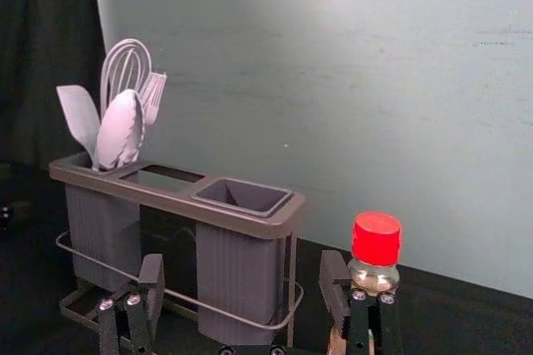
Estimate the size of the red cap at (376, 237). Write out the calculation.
Actual span ≈ 3.5 cm
Edge pixels: (374, 264), (378, 212)
Span in pixels = sqrt((378 - 374)^2 + (264 - 212)^2) = 52 px
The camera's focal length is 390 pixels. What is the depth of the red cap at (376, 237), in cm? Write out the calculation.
Distance from the camera = focal length * actual span / span in pixels = 390 * 3.5 / 52 = 26.2 cm
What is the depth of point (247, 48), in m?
0.846
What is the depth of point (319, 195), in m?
0.836
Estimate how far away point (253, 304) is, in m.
0.283
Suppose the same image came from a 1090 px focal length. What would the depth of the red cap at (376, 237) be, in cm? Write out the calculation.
Distance from the camera = focal length * actual span / span in pixels = 1090 * 3.5 / 52 = 73.4 cm
